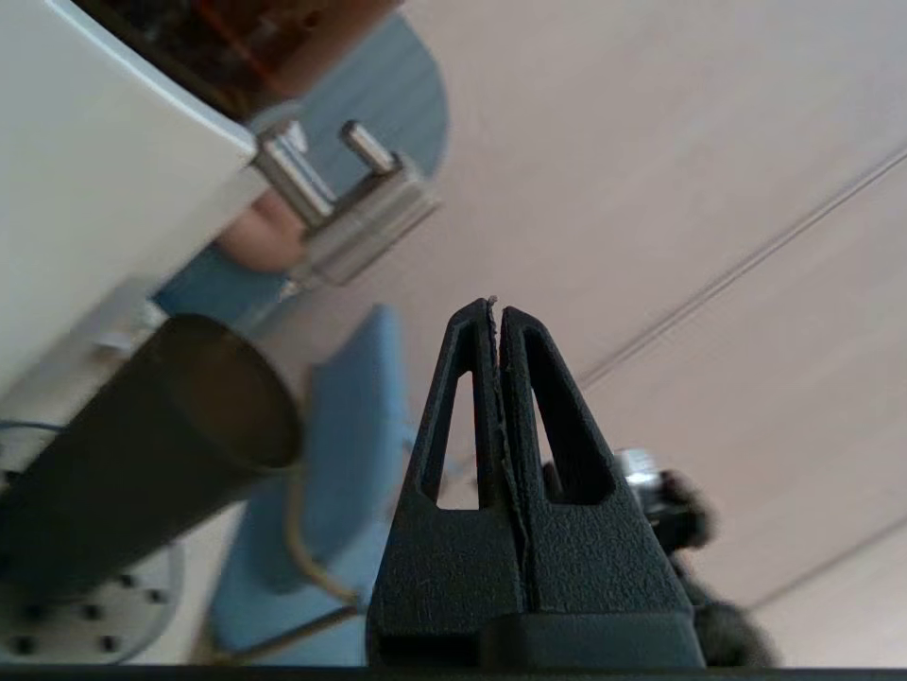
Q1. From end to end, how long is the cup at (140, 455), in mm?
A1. I'd say 141 millimeters.

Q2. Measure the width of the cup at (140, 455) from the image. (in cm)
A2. Close to 6.5 centimeters.

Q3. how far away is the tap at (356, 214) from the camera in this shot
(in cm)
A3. The depth is 22.2 centimeters.

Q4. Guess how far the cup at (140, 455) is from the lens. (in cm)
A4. Looks like 23.2 centimeters.

